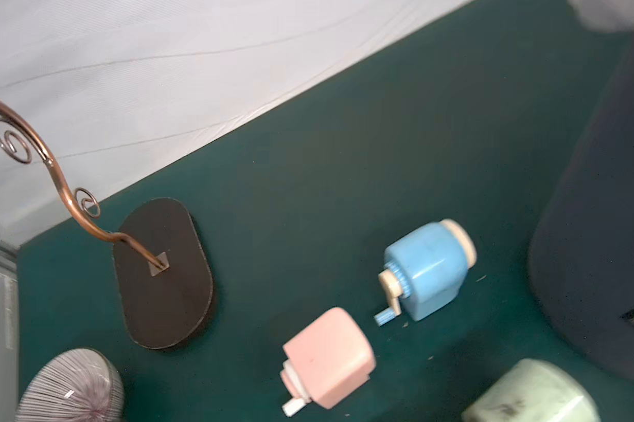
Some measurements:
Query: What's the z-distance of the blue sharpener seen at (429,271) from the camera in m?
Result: approximately 0.30 m
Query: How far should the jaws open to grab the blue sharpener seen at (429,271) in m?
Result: approximately 0.09 m
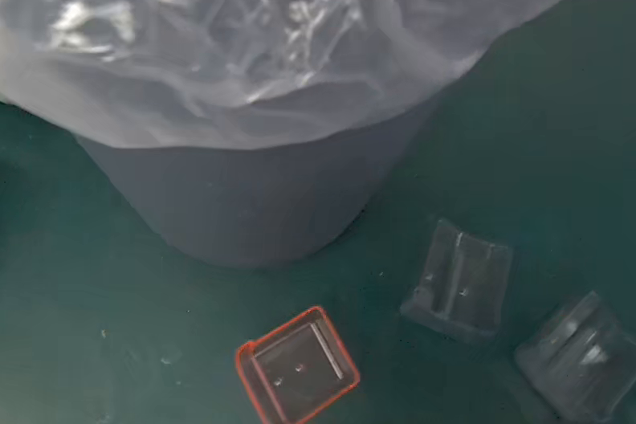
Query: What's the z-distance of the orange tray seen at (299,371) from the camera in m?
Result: approximately 0.35 m
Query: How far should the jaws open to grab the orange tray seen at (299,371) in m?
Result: approximately 0.07 m
